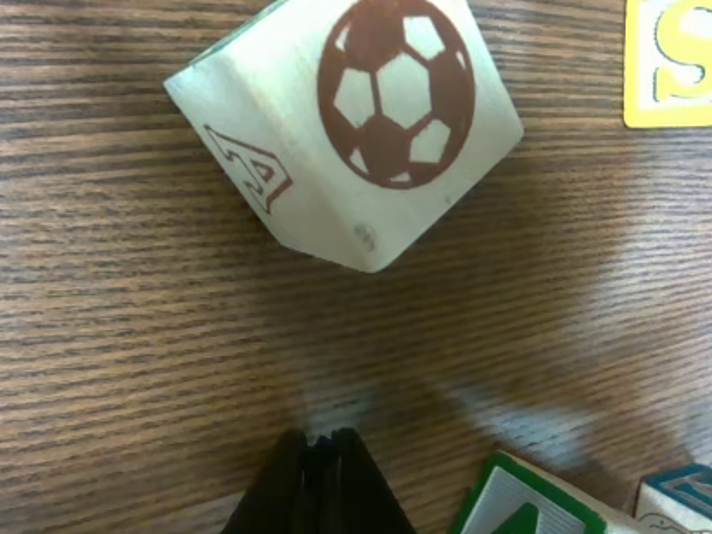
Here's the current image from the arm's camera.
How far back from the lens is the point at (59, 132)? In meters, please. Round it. The depth is 0.07 meters.
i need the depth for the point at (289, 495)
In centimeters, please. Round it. It's about 7 centimeters away.
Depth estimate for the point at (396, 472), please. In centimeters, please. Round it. Depth: 11 centimeters.
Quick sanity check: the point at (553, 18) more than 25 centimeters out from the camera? no
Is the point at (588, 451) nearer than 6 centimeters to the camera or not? no
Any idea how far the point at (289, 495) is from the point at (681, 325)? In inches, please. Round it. I get 5 inches.
